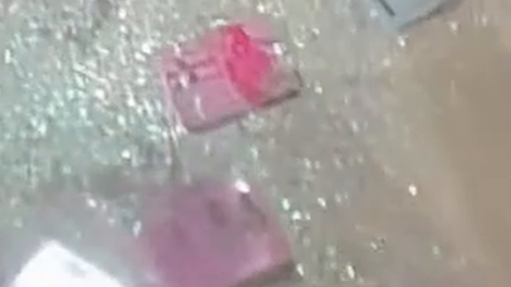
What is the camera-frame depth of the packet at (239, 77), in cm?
57.3
